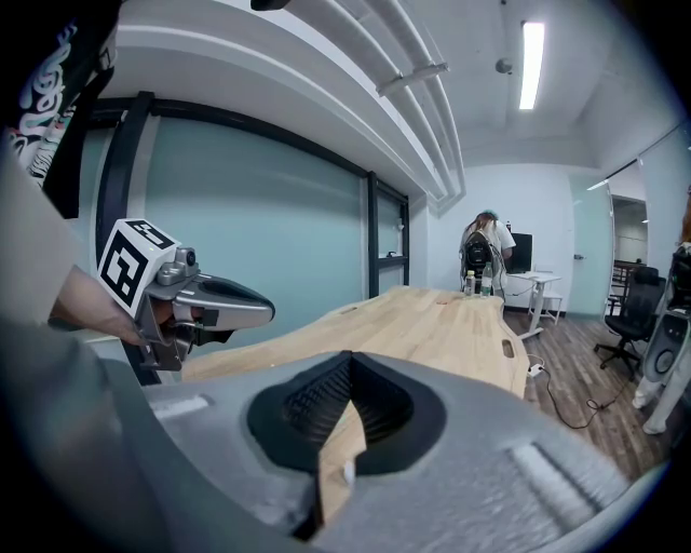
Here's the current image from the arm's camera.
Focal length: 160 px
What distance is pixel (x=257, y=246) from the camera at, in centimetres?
81.3 centimetres
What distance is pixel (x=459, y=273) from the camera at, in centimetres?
258.1 centimetres
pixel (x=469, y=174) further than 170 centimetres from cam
Yep
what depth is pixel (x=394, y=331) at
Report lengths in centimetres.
58.3 centimetres
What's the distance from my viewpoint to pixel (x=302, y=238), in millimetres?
1030 millimetres
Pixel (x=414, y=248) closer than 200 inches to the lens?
Yep
